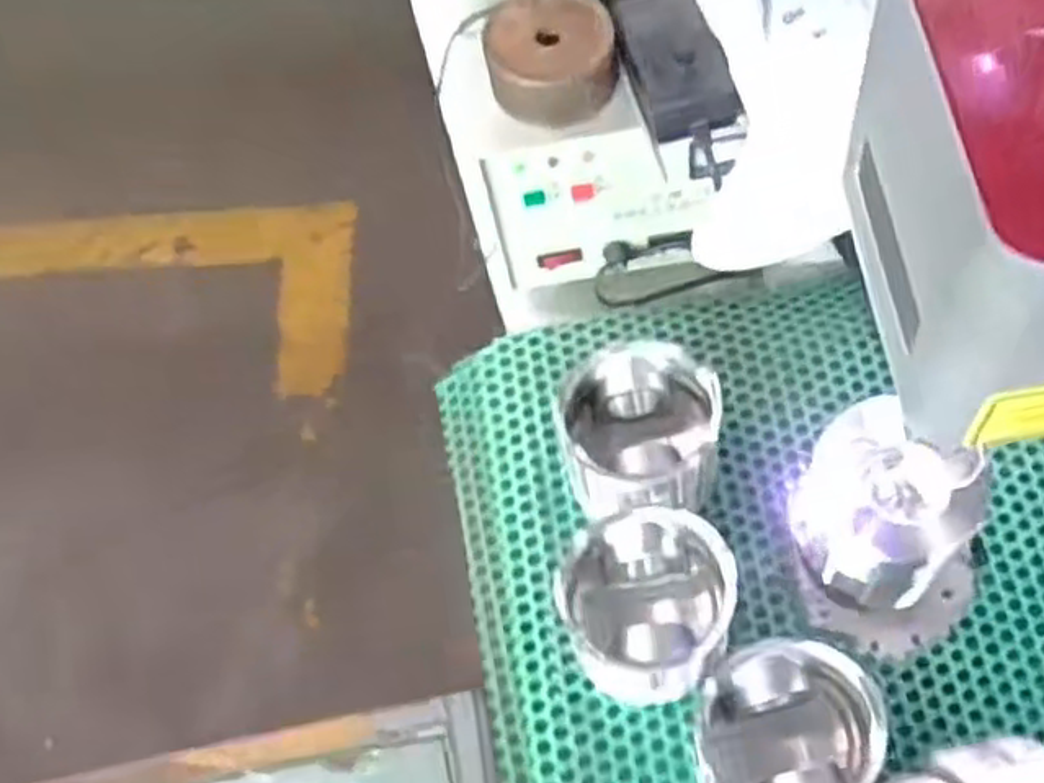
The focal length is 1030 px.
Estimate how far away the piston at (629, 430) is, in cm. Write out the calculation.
Opposite edges: (639, 341), (639, 507)
True size ≈ 9.9 cm
Size in the image = 507 - 341 = 166 px
Depth = focal length × true size / size in the image = 1030 × 9.9 / 166 = 61.4 cm
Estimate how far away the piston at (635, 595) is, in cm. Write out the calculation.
Opposite edges: (645, 506), (645, 707)
True size ≈ 11.3 cm
Size in the image = 707 - 506 = 201 px
Depth = focal length × true size / size in the image = 1030 × 11.3 / 201 = 57.9 cm
